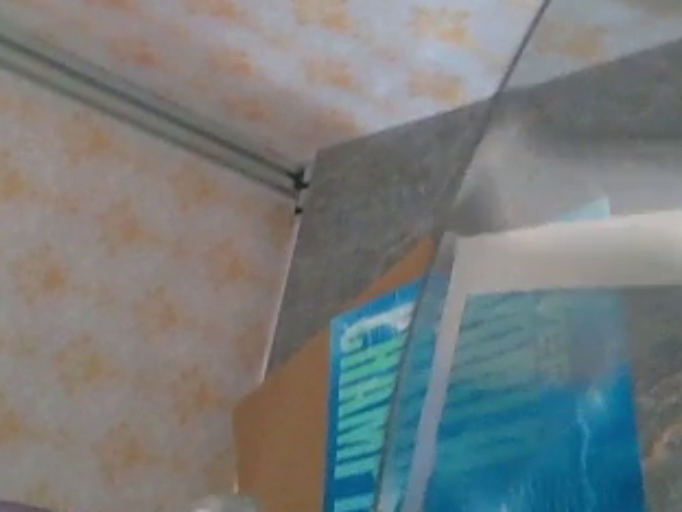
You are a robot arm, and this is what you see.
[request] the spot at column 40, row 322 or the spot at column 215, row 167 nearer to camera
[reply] The spot at column 40, row 322.
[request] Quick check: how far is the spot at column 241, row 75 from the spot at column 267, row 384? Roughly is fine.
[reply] 0.30 m.
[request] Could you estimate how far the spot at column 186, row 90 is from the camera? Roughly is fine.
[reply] 0.85 m.
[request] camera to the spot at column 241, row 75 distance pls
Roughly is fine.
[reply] 0.79 m.
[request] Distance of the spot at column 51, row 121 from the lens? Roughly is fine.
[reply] 0.83 m.
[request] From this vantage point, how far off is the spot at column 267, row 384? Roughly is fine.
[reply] 0.84 m.
